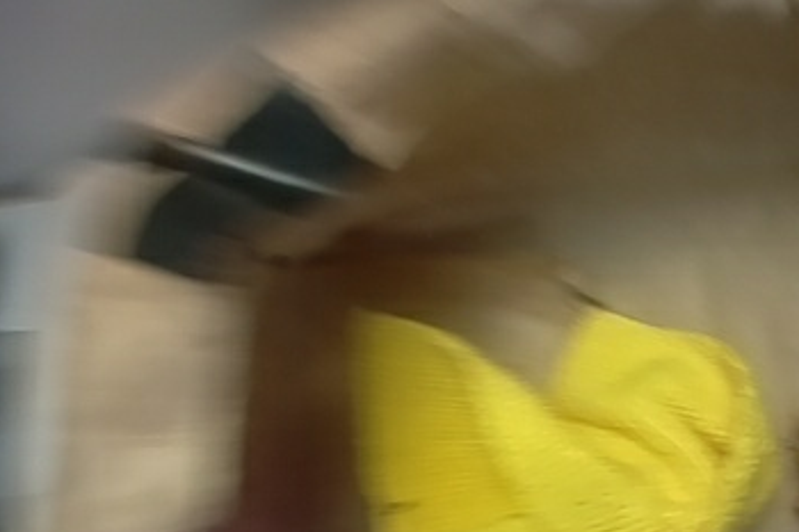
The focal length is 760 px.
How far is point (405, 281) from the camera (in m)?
0.21
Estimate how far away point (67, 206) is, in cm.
23.7
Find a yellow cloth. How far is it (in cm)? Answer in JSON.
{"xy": [596, 494], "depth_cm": 16.4}
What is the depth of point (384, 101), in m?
0.12
